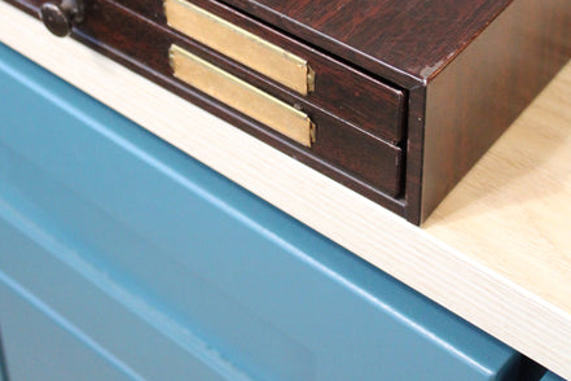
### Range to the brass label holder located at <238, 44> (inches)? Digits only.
29.3

